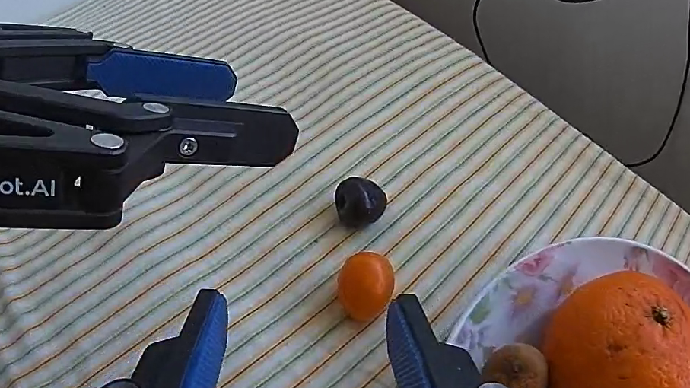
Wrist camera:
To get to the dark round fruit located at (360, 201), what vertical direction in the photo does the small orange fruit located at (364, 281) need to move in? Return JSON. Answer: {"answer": "up"}
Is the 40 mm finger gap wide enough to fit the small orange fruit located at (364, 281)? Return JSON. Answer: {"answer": true}
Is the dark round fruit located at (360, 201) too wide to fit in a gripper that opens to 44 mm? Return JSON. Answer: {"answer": false}
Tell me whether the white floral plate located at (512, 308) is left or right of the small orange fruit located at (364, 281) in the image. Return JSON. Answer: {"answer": "right"}
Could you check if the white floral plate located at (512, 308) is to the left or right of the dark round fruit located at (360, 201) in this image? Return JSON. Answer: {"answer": "right"}
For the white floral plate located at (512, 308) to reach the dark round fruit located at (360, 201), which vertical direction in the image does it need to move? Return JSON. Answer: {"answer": "up"}
